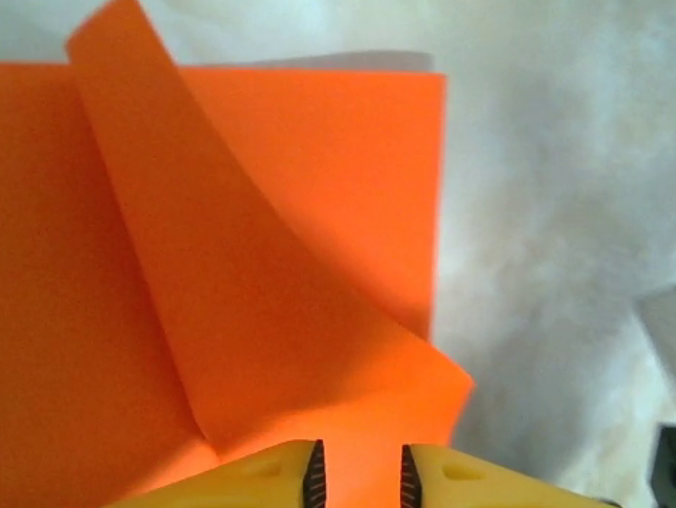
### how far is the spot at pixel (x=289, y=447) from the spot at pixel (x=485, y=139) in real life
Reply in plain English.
The distance separating the spot at pixel (x=485, y=139) and the spot at pixel (x=289, y=447) is roughly 8.5 cm.

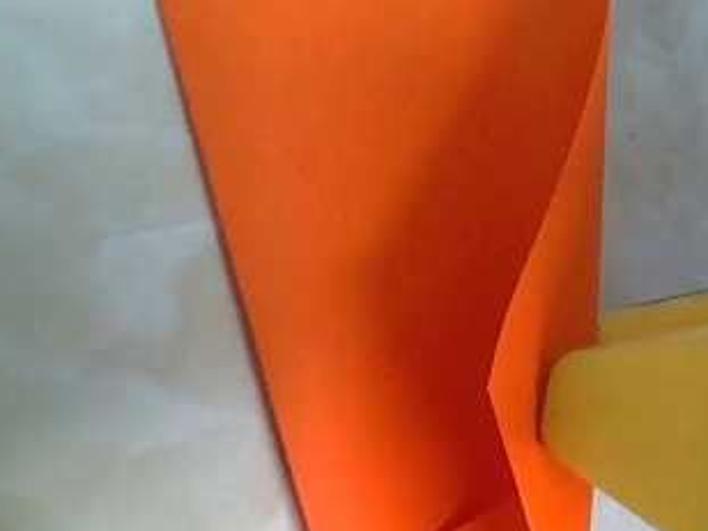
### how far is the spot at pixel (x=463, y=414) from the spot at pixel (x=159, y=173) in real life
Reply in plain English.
The distance separating the spot at pixel (x=159, y=173) and the spot at pixel (x=463, y=414) is roughly 6.3 cm.

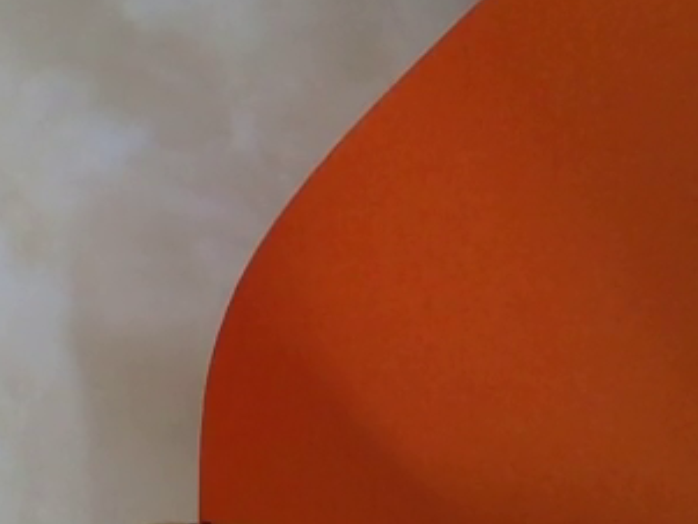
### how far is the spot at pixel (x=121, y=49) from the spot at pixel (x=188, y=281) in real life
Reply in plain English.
The distance separating the spot at pixel (x=188, y=281) and the spot at pixel (x=121, y=49) is roughly 3.9 cm.

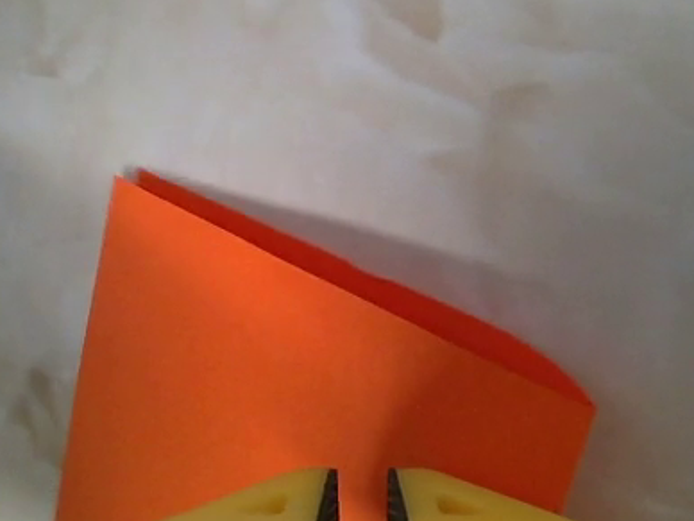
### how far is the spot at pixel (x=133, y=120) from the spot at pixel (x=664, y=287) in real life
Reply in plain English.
The distance separating the spot at pixel (x=664, y=287) and the spot at pixel (x=133, y=120) is roughly 9.8 cm.

